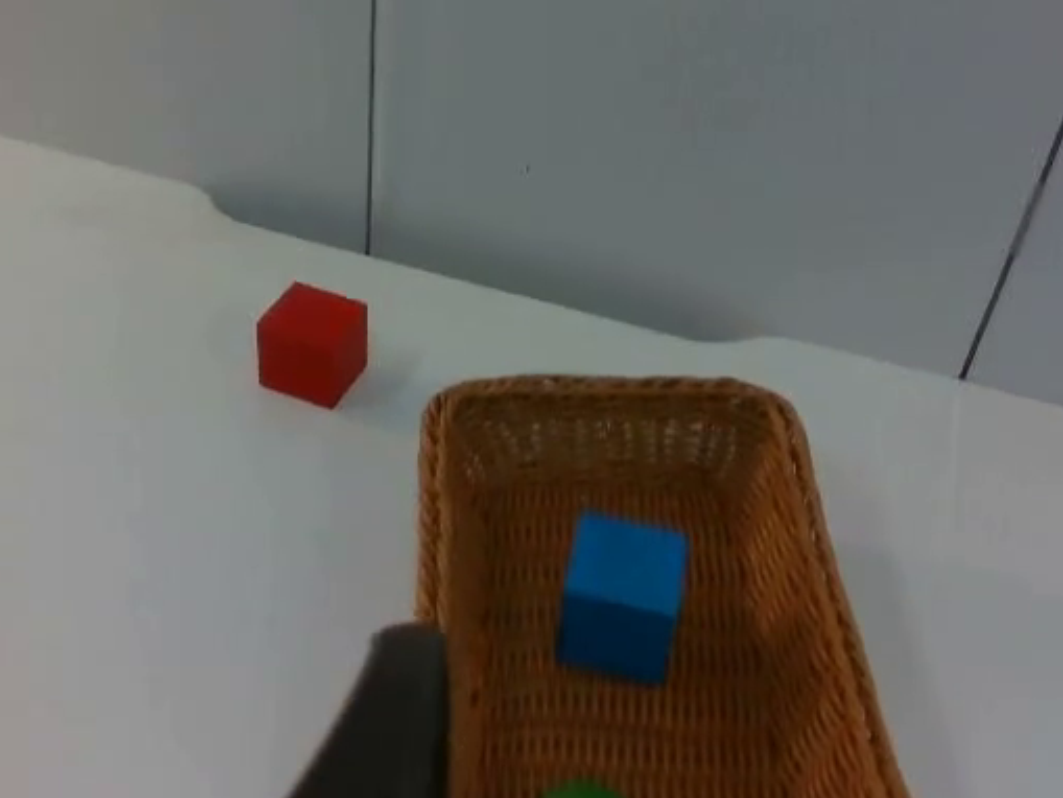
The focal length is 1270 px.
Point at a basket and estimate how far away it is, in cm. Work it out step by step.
Position in the image: (725, 719)
Edges: (416, 605), (846, 605)
Size in pixels = 846 - 416 = 430 px
Physical size ~ 18.8 cm
Distance = focal length * physical size / size in pixels = 1270 * 18.8 / 430 = 55.5 cm
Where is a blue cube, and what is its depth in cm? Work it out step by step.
Position in the image: (619, 598)
Edges: (607, 673), (637, 523)
Size in pixels = sqrt((637 - 607)**2 + (673 - 523)**2) = 153 px
Physical size ~ 6.9 cm
Distance = focal length * physical size / size in pixels = 1270 * 6.9 / 153 = 57.3 cm
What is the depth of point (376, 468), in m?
0.70
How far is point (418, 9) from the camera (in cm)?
76.3
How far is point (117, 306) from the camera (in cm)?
80.4
